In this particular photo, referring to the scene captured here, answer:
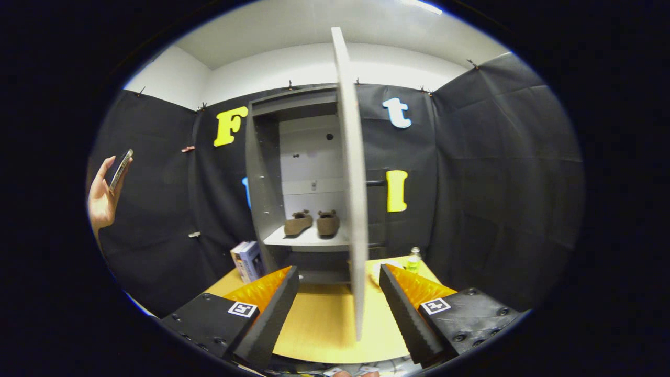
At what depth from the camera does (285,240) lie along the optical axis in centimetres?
57.9

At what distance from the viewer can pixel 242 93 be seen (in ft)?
2.874

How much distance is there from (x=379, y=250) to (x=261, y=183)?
884 mm

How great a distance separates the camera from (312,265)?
0.719 m

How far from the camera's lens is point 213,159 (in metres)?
0.899

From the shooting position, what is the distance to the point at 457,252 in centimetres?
82.8

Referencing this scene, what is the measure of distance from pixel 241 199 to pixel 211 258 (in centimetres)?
58.6

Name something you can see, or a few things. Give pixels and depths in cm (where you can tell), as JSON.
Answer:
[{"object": "shoe cabinet", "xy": [266, 173], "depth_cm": 66.5}, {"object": "bottle", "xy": [414, 260], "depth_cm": 64.3}, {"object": "wooden floor", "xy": [324, 320], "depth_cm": 46.2}, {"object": "small box", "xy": [247, 260], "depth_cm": 62.4}, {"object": "phone", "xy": [121, 168]}]

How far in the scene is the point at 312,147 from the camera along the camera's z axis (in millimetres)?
804

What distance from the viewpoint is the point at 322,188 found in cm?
83.6

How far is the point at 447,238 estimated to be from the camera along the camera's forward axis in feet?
3.102

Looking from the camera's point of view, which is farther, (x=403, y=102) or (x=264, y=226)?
(x=403, y=102)

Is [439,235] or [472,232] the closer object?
[472,232]

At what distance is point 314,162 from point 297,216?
0.311 metres

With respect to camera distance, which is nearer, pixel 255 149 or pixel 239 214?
pixel 255 149

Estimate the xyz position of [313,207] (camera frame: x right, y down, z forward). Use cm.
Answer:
(-13.1, 6.8, 85.4)

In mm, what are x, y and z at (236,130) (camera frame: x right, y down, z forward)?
(-657, -477, 879)

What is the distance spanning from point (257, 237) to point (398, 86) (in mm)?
1319
